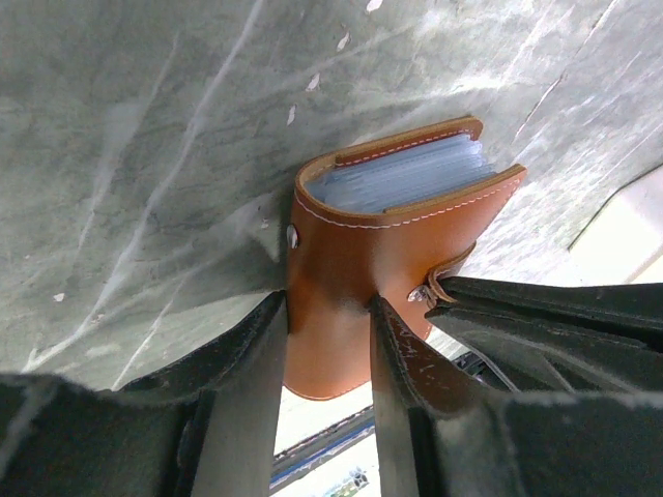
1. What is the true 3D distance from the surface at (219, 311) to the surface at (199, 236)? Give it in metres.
0.039
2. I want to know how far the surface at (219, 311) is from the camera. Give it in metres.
0.147
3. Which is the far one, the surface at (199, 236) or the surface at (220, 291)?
surface at (220, 291)
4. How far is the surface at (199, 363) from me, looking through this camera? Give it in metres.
0.087
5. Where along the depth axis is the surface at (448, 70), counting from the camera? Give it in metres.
0.122
